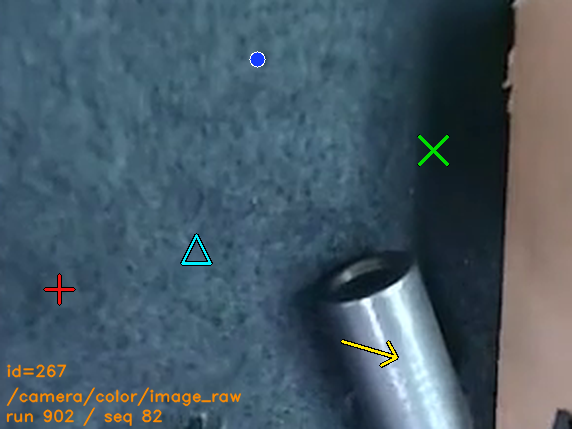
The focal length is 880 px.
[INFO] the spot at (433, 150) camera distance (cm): 17.3
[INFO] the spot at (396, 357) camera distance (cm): 16.5
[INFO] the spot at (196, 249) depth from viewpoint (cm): 16.0
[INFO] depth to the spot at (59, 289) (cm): 15.3
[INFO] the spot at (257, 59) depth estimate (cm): 15.7
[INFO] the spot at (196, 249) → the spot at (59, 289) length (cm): 2.5
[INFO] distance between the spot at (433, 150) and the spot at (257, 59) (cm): 4.0
